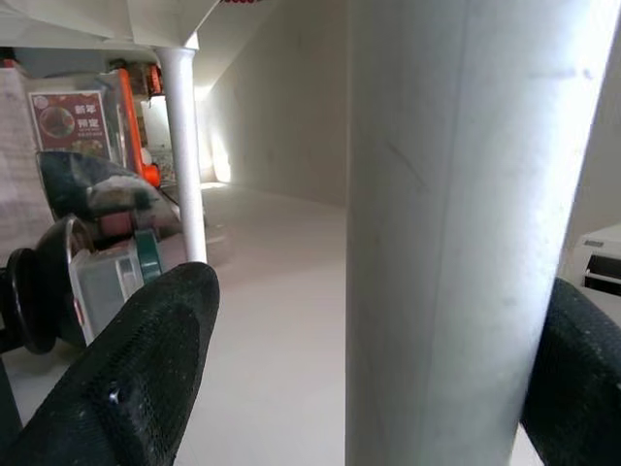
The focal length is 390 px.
**Question:** what is distance of the point at (513, 19) to the camera
Give it in centimetres.
**Answer:** The depth is 5.3 centimetres.

**Question:** Need depth of the point at (170, 323) from the camera. Give it in centimetres.
**Answer:** It's about 7.2 centimetres away.

**Question:** i need the depth for the point at (481, 77)
Give it in centimetres.
**Answer:** Somewhere near 5.5 centimetres.

